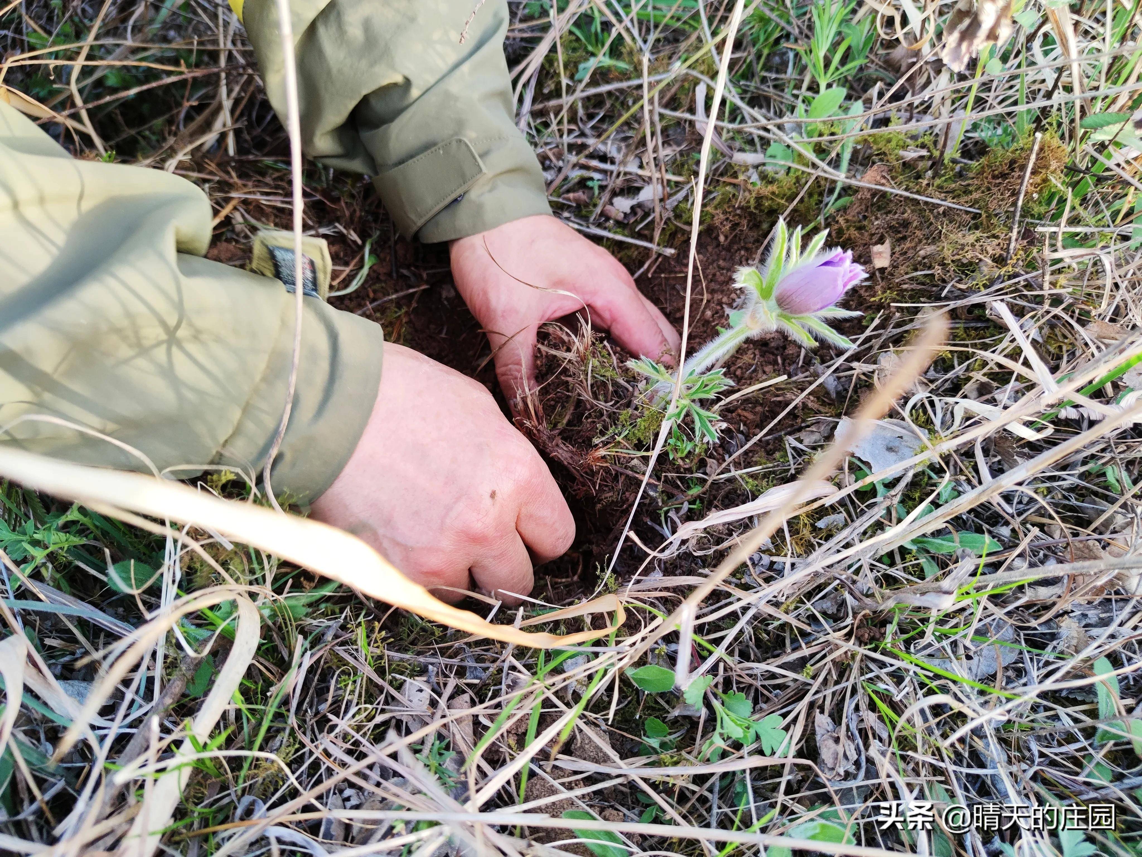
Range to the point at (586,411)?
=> about 51.8 centimetres
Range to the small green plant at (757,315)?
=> about 43.2 centimetres
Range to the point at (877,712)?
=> about 41.1 centimetres
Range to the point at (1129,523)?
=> about 43.1 centimetres
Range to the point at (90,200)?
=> about 40.8 centimetres
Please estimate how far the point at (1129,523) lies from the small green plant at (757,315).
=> about 22.2 centimetres
